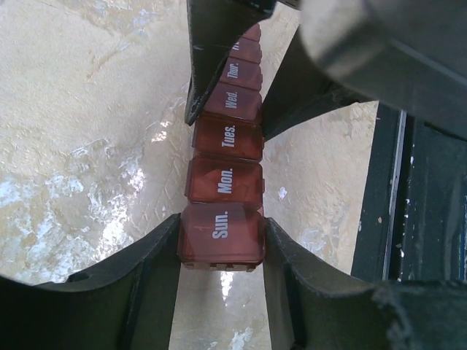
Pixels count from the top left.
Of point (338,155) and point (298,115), point (338,155) is lower.
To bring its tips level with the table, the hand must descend 51 mm.
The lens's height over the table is 196 mm.
